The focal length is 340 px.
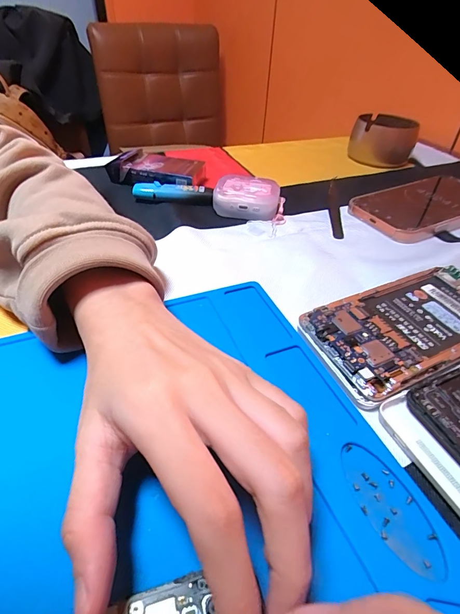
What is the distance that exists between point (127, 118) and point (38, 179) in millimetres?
1027

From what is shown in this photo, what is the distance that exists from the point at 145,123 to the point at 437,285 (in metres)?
1.16

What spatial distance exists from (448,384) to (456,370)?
1.2 cm

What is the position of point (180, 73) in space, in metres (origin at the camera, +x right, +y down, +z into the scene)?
(-0.171, -0.804, 1.186)

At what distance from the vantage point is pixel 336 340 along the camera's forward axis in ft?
0.67

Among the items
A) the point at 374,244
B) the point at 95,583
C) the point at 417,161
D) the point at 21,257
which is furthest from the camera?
the point at 417,161

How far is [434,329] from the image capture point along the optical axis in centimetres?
22.2

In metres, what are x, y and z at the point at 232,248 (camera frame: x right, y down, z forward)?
(0.003, -0.052, 0.306)

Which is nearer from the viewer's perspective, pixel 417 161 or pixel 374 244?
pixel 374 244

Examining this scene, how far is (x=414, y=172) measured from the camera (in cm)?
48.9

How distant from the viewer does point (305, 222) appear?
1.137 ft

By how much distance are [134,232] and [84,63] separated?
4.314ft

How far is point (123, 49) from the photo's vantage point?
3.441ft

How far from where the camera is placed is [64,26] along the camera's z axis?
1.07m

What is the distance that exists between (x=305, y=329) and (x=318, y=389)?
4.0cm

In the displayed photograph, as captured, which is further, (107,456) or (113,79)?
(113,79)

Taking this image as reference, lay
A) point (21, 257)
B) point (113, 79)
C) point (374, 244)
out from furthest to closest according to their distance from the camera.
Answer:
1. point (113, 79)
2. point (374, 244)
3. point (21, 257)

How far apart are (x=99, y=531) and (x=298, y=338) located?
14.8cm

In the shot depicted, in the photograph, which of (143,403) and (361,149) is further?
(361,149)

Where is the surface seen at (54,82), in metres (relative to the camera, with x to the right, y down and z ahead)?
(-0.579, -0.742, 1.138)

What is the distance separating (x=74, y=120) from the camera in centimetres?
122.6

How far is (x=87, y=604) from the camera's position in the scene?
0.10 meters

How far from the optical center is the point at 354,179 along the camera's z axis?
0.47 meters
